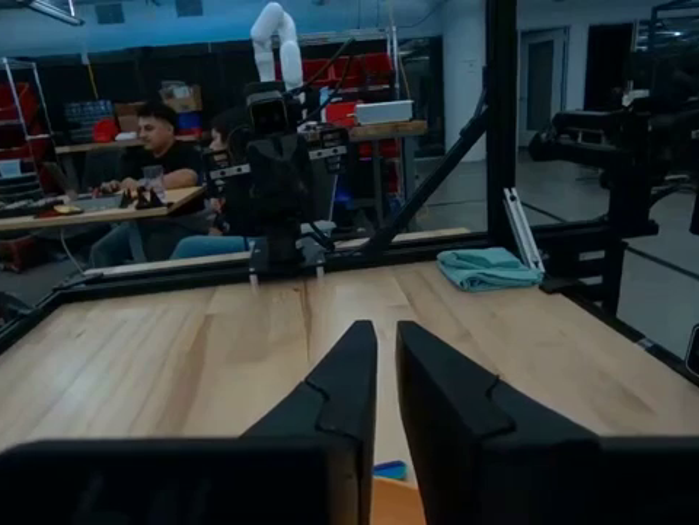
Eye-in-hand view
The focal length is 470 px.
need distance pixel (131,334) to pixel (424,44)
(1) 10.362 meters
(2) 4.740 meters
(2)
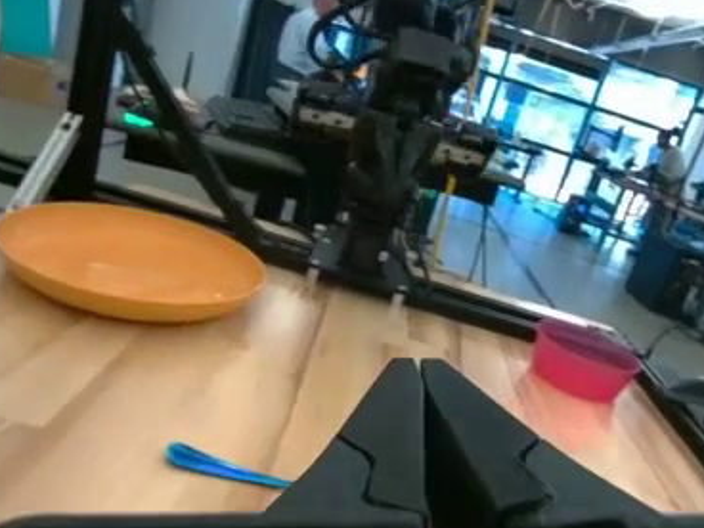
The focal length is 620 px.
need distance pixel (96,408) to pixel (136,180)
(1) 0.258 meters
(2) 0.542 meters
(2)
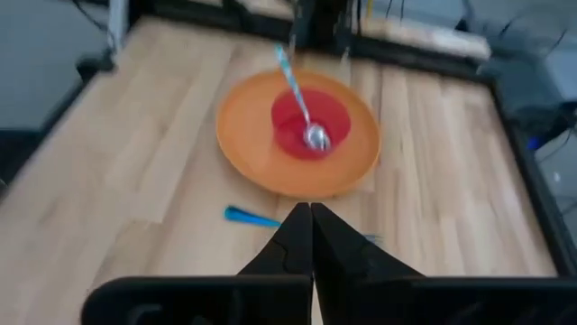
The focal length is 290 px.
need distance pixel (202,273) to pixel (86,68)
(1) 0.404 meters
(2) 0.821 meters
(1)
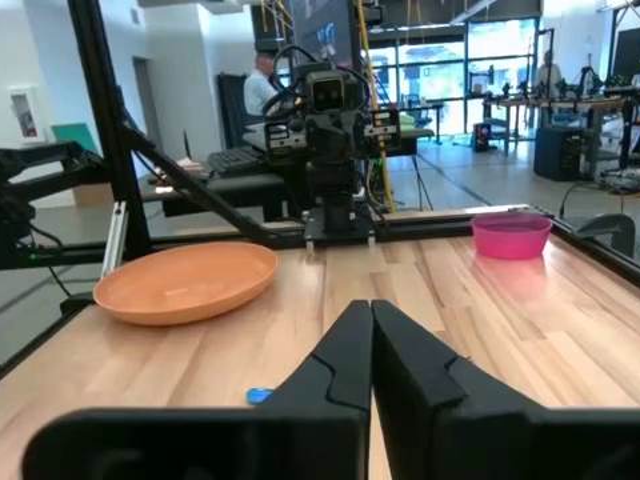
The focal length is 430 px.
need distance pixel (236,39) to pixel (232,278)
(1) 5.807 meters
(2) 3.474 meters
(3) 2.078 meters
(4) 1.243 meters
(1)
